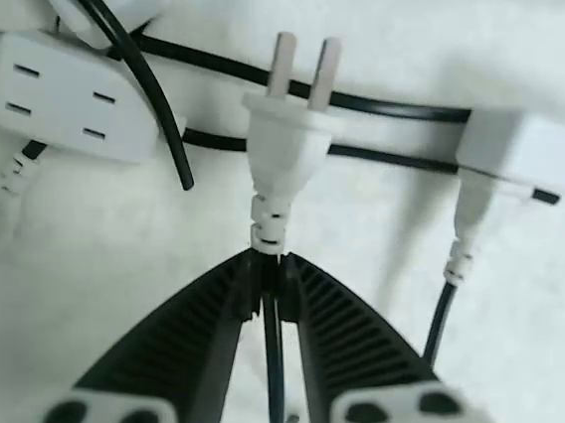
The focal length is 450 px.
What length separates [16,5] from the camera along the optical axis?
13.6 cm

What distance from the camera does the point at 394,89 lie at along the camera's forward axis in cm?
14.8

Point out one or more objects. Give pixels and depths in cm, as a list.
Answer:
- outlet block [537,158]: 12.4 cm
- white plug [285,135]: 10.8 cm

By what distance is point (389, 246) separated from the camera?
0.17 meters

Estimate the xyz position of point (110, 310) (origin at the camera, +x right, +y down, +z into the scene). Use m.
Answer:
(-0.069, 0.040, 0.184)

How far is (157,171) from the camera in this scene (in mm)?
162

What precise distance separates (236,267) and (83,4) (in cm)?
7.9

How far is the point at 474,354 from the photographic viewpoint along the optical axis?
0.18m

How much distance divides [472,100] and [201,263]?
0.373 ft

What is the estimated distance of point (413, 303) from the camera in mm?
175

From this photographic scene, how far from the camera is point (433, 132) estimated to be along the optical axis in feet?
0.50

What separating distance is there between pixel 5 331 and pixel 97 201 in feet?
0.24

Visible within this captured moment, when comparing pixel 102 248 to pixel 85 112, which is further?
pixel 102 248

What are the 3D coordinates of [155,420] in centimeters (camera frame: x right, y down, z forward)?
(-2.1, 3.4, 7.4)

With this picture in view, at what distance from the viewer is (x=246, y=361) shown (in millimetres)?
189

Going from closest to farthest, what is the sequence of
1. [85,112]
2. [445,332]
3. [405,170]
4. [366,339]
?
[366,339] < [85,112] < [405,170] < [445,332]

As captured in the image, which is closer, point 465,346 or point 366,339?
point 366,339

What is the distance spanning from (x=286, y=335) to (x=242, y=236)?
1.82 inches
